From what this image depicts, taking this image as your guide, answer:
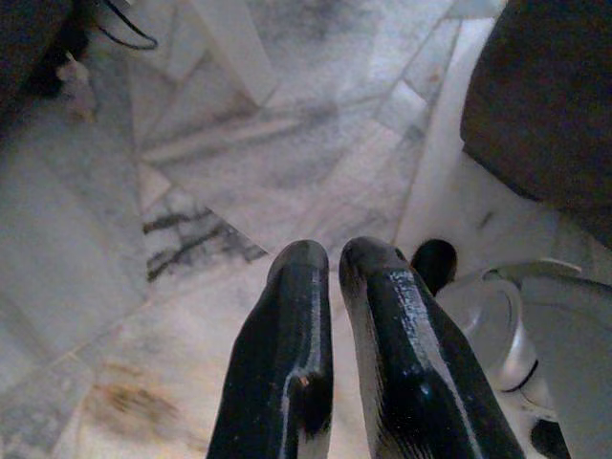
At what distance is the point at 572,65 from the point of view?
275 mm

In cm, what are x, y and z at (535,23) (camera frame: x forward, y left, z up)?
(26.9, -15.8, 14.4)

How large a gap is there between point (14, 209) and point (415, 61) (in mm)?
810

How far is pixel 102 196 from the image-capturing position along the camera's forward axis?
71.1 centimetres

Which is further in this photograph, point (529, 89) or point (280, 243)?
point (280, 243)

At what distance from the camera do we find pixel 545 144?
38.7 centimetres

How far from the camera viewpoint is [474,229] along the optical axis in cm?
63.4

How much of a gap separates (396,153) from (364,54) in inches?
7.09

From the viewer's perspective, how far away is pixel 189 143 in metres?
0.687

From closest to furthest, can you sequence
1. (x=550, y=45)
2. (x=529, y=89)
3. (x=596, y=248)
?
(x=550, y=45) < (x=529, y=89) < (x=596, y=248)

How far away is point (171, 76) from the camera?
693mm

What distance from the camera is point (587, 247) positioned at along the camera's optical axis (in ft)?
2.040

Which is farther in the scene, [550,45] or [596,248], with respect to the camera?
[596,248]

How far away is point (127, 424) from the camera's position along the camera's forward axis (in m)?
0.686

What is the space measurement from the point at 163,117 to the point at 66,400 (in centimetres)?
54.5

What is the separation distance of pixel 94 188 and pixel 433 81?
640mm

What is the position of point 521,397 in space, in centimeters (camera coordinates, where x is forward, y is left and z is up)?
(28.1, -15.4, -12.3)
